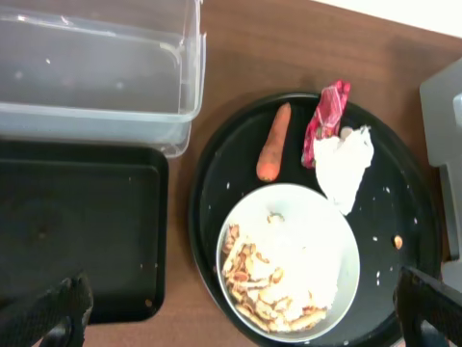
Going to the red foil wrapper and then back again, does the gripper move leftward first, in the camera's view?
no
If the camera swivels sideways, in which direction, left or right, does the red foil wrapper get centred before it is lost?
right
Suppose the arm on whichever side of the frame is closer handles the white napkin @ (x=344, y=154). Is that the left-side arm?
no
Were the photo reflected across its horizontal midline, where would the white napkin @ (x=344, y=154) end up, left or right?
right
